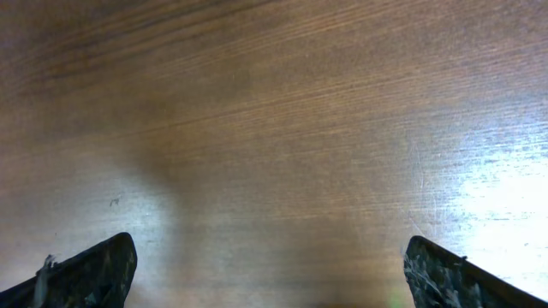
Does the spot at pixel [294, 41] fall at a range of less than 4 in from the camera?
no
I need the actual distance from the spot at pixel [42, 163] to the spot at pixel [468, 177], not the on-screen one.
17.4 in
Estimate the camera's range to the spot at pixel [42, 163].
13.0 in
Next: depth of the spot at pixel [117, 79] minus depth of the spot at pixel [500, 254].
1.7 in
